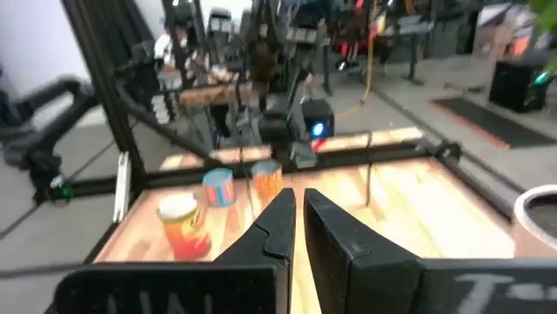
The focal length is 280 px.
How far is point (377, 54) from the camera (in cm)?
396.2
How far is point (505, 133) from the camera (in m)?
2.483
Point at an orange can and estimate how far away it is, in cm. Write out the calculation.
Pixel: (180, 213)
Opposite edges: (166, 234), (203, 219)
Span in the image = sqrt((203 - 166)**2 + (234 - 219)**2) = 40 px
True span ~ 6.2 cm
Depth = focal length * true span / span in the image = 280 * 6.2 / 40 = 43.4 cm
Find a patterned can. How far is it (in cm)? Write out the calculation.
Pixel: (218, 179)
Opposite edges: (217, 168), (220, 206)
Span in the image = sqrt((220 - 217)**2 + (206 - 168)**2) = 38 px
True span ~ 8.8 cm
Depth = focal length * true span / span in the image = 280 * 8.8 / 38 = 64.8 cm
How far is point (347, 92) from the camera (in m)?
4.026
